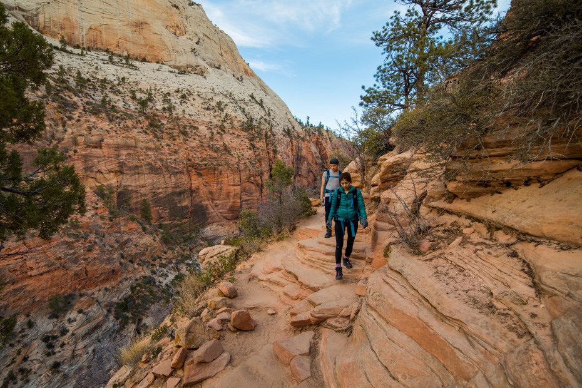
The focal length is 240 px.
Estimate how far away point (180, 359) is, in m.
2.96
